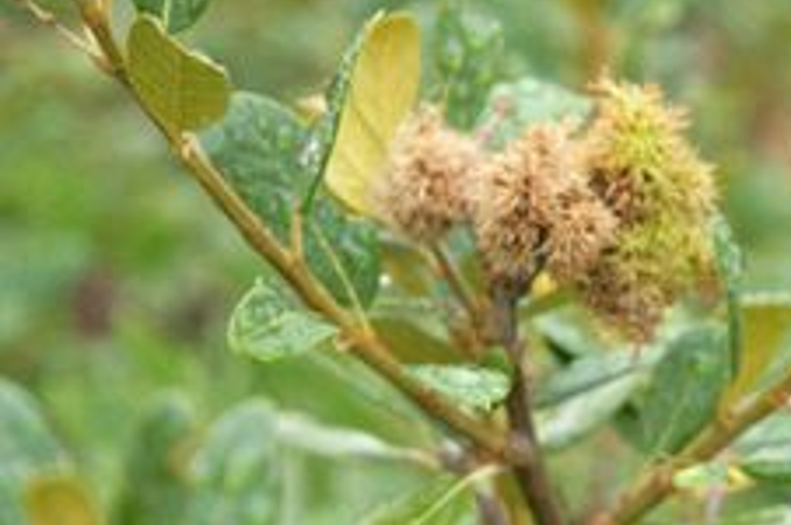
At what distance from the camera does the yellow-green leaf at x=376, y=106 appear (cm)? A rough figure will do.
Approximately 52 centimetres.
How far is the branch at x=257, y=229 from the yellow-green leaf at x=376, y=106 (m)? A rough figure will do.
Around 0.03 metres, point to point.
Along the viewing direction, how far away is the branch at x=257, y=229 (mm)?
Looks like 492 millimetres.
